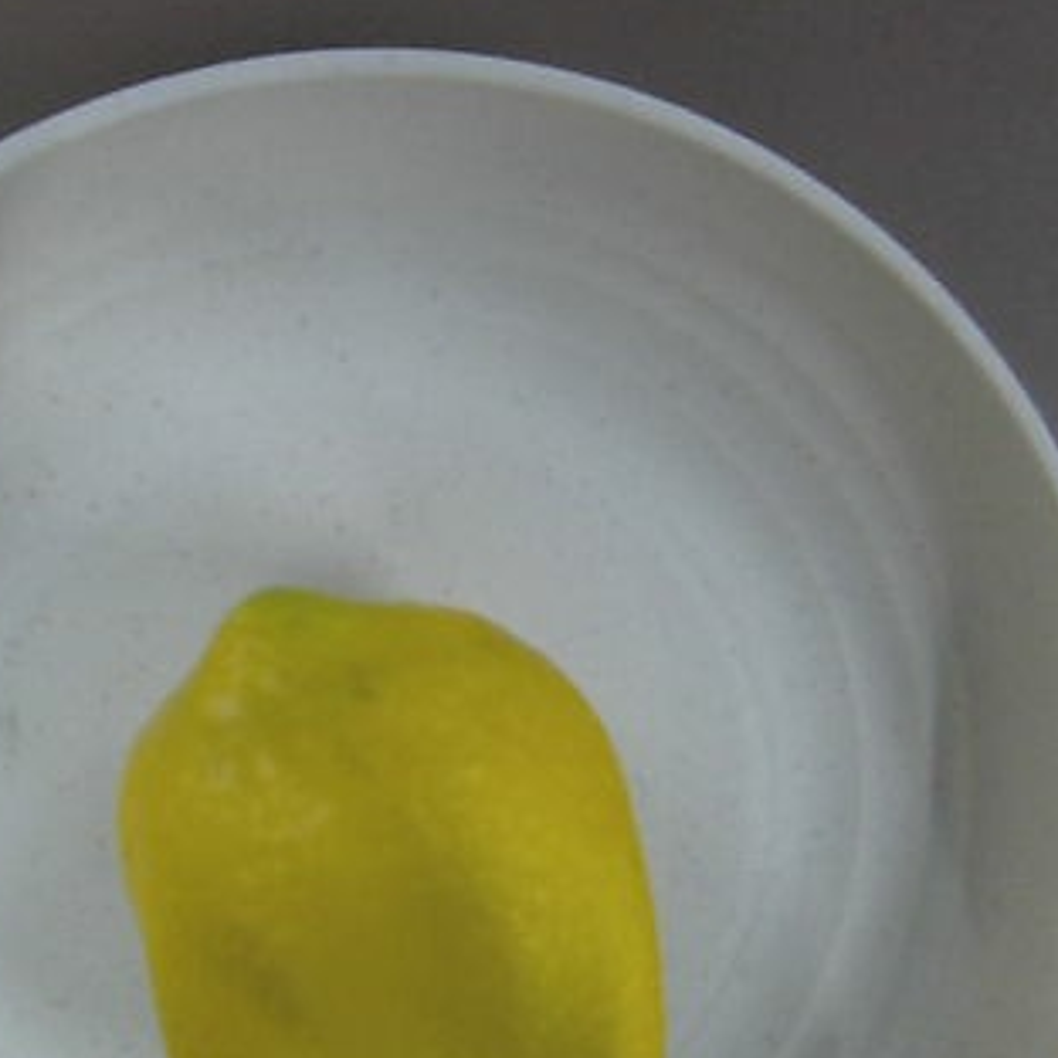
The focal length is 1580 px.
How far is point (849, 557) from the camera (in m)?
0.217
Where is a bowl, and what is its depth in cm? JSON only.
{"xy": [500, 340], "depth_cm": 20.8}
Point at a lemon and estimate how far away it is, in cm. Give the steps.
Pixel: (384, 866)
Edge pixels: (155, 988), (644, 891)
Size in the image = sqrt((644 - 155)^2 + (988 - 891)^2) = 499 px
Physical size ≈ 5.4 cm
Distance from the camera = focal length * physical size / size in the image = 1580 * 5.4 / 499 = 17.1 cm
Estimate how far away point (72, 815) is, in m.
0.217
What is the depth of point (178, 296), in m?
0.202
